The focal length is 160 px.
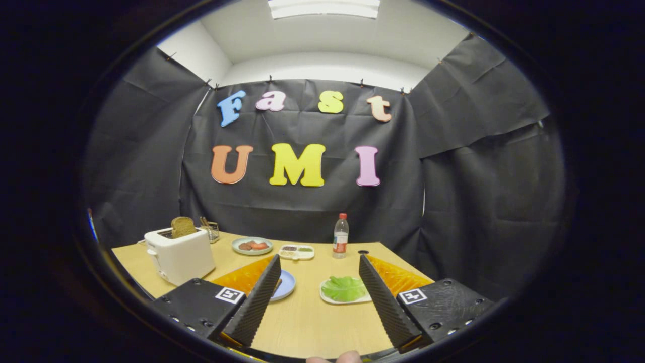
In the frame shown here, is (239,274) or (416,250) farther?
(416,250)

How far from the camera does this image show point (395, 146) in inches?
40.54

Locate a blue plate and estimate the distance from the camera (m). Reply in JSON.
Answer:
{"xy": [286, 285], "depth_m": 0.365}

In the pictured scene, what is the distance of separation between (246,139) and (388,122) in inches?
40.62

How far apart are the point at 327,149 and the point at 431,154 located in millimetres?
697

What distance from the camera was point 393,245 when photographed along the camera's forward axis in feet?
3.251

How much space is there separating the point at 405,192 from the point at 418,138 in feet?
1.532

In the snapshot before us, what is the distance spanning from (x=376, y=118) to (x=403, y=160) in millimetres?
395

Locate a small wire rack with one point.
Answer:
(211,231)

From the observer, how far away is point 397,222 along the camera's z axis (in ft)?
3.295

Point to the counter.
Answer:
[302, 322]

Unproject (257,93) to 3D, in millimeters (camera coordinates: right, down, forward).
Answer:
(-562, -852, 1016)

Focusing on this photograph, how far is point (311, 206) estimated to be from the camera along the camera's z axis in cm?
99.8

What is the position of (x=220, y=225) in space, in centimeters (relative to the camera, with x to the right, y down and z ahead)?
(-72.8, 32.0, 90.3)

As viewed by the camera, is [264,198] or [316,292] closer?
[316,292]

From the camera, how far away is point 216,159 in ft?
3.113

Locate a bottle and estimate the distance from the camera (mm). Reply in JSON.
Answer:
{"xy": [340, 236], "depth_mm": 633}

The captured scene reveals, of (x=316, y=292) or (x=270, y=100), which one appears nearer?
(x=316, y=292)

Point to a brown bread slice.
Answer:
[183,227]

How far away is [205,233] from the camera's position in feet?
1.196

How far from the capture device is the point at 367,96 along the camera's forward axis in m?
1.058

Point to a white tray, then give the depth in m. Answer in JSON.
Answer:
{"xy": [326, 299], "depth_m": 0.309}

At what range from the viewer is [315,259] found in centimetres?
61.6
